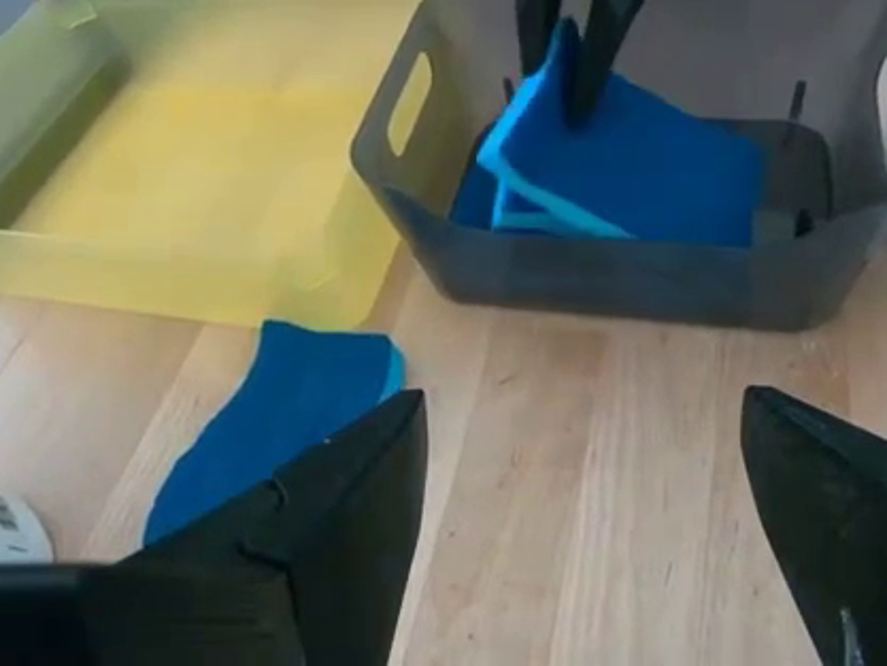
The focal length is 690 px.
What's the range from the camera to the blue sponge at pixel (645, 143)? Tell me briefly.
25.3 cm, roughly.
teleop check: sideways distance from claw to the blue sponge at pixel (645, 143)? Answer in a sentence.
It comes to 3.7 cm to the right.
